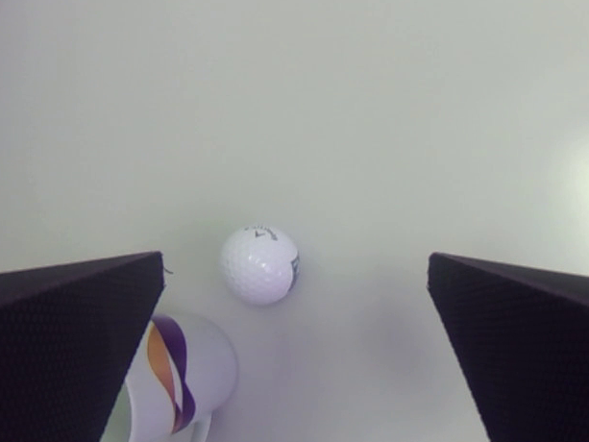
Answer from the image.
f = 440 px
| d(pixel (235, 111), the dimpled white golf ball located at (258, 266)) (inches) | 4 |
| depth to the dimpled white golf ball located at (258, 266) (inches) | 9 |
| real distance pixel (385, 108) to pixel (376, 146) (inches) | 1 |
